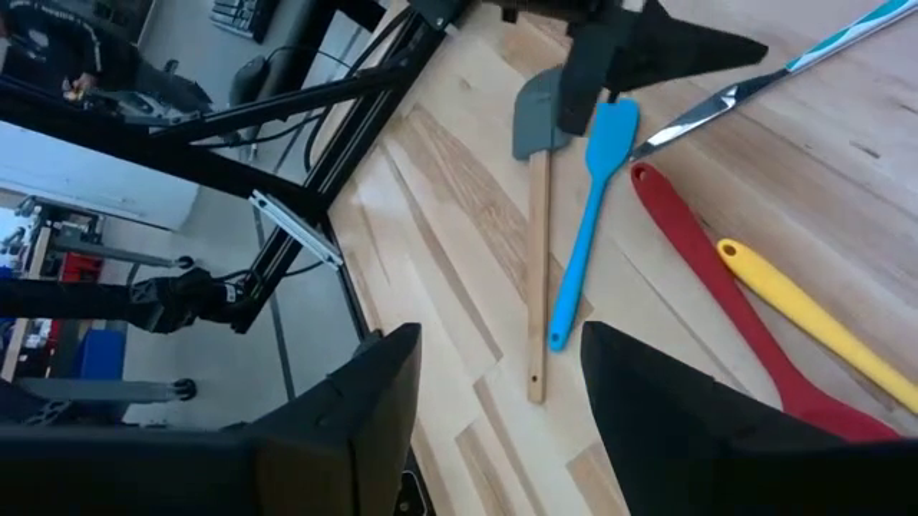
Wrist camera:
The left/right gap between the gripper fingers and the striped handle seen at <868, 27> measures 0.223 m to the right.
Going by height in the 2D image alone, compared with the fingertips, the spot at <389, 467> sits lower.
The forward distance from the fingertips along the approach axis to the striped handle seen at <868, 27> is 0.198 m.
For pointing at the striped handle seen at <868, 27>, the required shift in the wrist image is up.
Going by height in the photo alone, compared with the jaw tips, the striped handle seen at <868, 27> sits higher.
